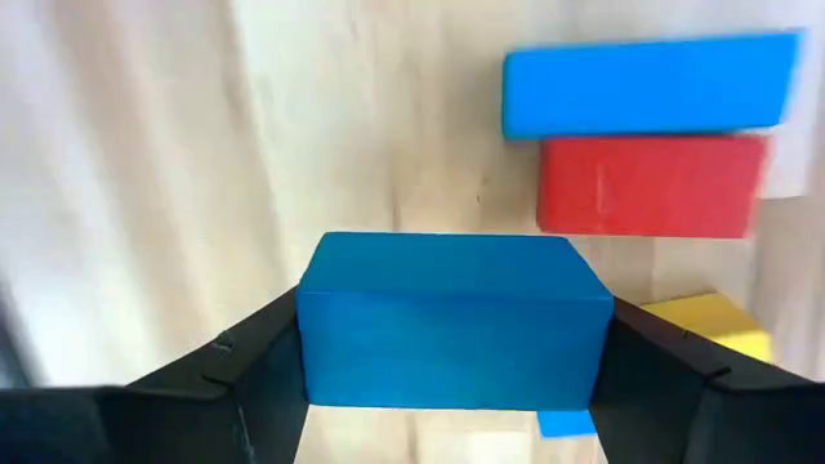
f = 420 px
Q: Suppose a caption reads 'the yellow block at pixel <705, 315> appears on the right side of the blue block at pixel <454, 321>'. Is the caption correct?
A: yes
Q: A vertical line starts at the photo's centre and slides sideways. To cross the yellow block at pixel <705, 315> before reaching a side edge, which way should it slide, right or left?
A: right
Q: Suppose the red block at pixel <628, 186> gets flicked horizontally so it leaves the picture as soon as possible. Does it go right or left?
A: right
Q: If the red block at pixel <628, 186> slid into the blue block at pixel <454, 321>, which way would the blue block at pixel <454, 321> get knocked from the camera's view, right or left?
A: left
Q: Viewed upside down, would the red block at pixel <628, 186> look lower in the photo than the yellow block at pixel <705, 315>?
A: yes
